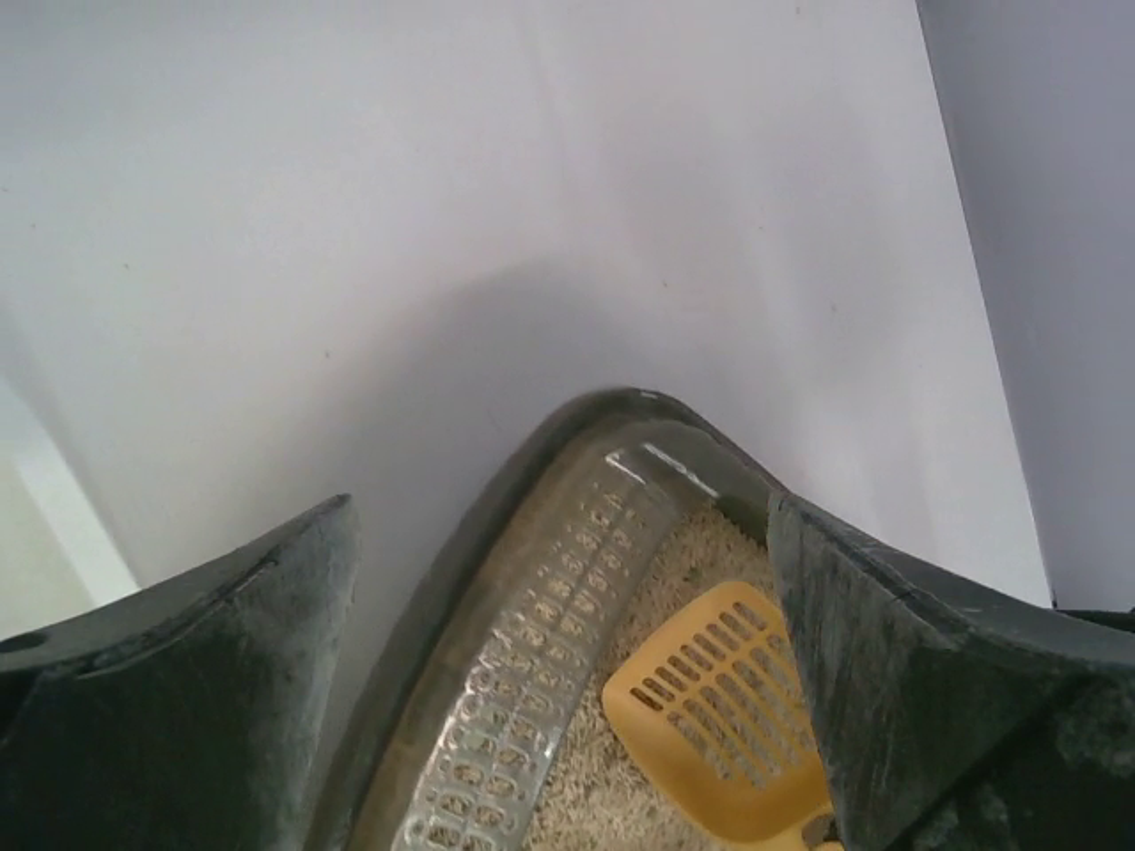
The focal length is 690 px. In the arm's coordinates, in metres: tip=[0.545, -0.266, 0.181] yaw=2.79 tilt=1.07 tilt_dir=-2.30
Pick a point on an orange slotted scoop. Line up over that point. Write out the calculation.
Orange slotted scoop: at (706, 710)
Where the gripper would land: (346, 497)
Gap right in the picture ≈ 0.157 m
Gap up in the picture ≈ -0.102 m
Picture right, in the arm's axes = (cos(yaw), sin(yaw)) = (cos(2.79), sin(2.79)) = (-0.939, 0.344)
Picture up, in the arm's axes = (-sin(yaw), cos(yaw)) = (-0.344, -0.939)
Move = gap right × picture right + gap up × picture up = 0.157 × (-0.939, 0.344) + (-0.102) × (-0.344, -0.939) = (-0.112, 0.150) m
Target = tip + move = (0.545, -0.266) + (-0.112, 0.150) = (0.433, -0.116) m
Distance to move = √((-0.112)² + 0.150²) = 0.187 m
Lined up before moving (within 0.02 m)? 0.187 ≥ 0.02, so no
